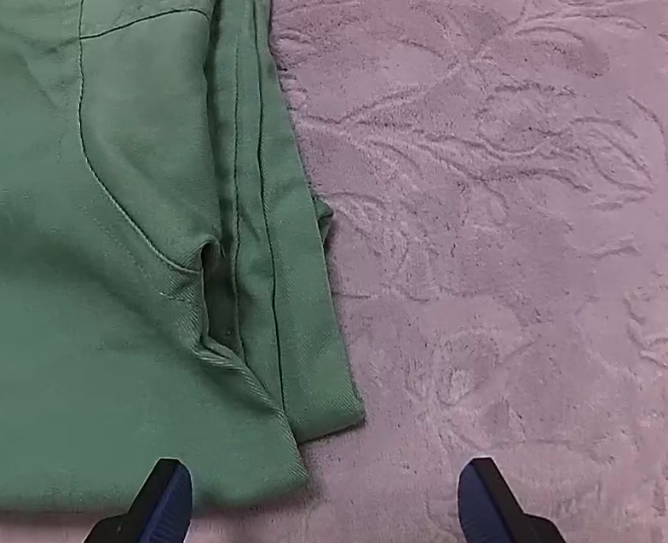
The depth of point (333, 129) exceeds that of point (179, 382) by 41 mm.
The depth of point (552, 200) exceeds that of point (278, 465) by 32 mm.
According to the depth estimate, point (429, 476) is 142 mm from the camera.
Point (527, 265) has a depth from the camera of 155 mm.
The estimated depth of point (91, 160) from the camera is 135 mm.
